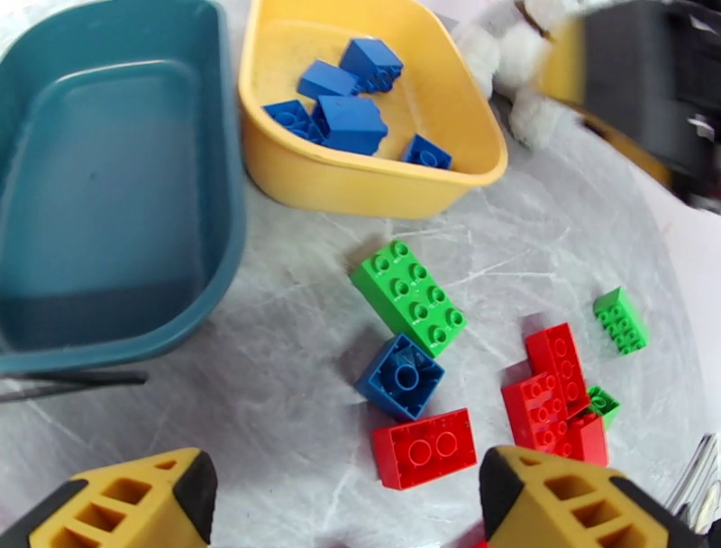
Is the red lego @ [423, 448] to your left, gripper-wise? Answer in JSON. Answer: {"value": false}
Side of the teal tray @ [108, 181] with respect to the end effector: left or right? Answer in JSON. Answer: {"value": "left"}
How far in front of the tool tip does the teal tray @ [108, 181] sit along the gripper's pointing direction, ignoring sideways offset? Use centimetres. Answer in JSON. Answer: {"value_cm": 12.9}
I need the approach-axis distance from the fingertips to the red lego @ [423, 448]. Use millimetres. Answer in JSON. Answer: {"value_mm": 56}
